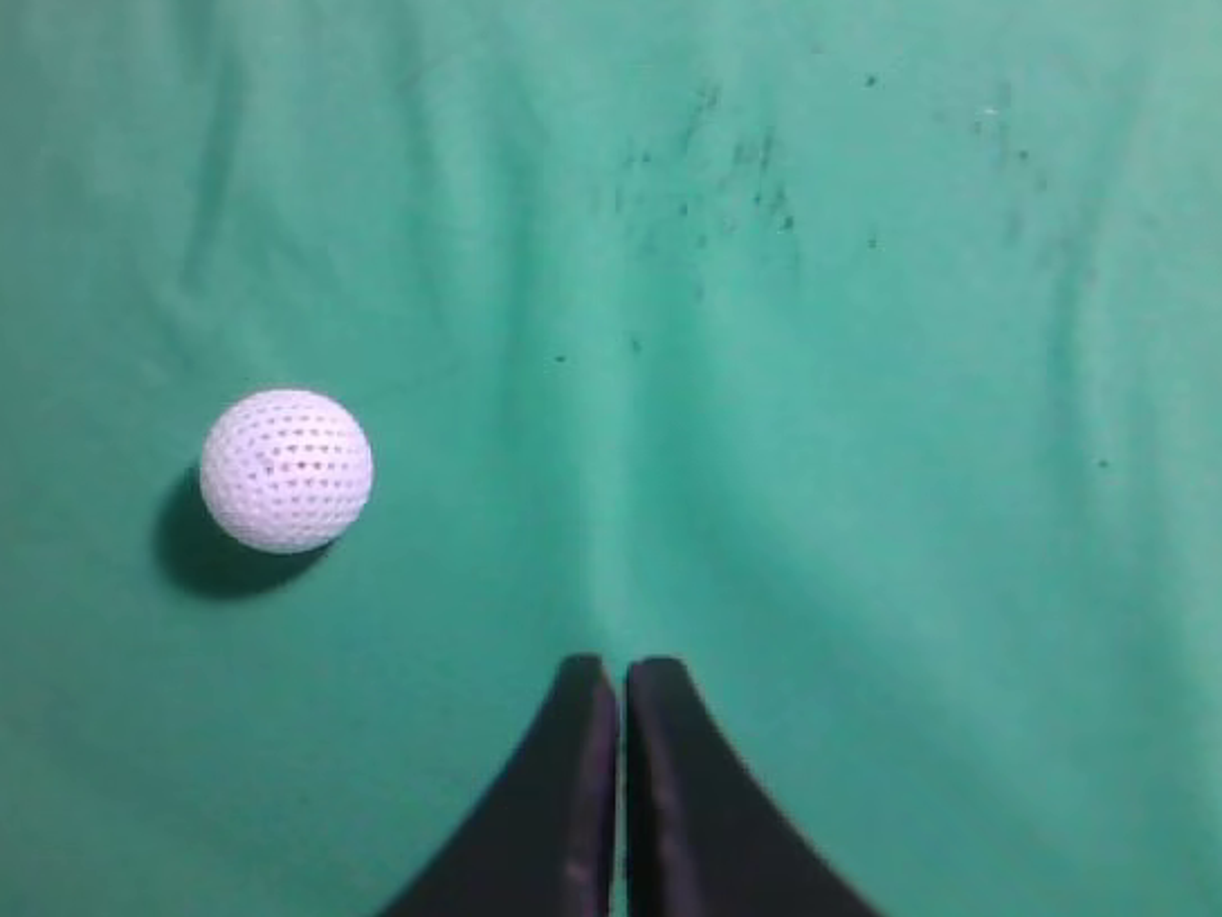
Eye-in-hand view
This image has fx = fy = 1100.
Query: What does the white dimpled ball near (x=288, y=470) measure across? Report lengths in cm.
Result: 3.9
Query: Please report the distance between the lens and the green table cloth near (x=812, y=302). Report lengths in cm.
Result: 29.0
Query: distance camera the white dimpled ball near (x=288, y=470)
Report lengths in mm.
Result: 258
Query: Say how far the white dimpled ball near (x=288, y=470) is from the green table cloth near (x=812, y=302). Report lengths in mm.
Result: 139
